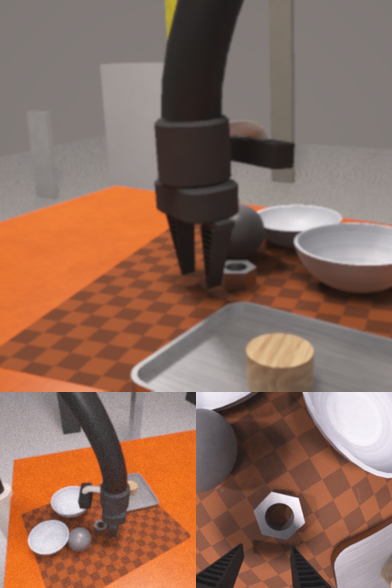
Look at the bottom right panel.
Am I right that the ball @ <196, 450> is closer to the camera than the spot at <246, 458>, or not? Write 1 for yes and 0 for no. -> 1
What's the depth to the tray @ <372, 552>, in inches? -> approx. 4.8 inches
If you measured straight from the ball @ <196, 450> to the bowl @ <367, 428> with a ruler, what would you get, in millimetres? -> approx. 131 millimetres
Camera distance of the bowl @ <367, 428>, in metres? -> approx. 0.104 metres
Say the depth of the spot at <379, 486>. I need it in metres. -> approx. 0.116 metres
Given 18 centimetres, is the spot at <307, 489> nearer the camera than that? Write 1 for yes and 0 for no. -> 1
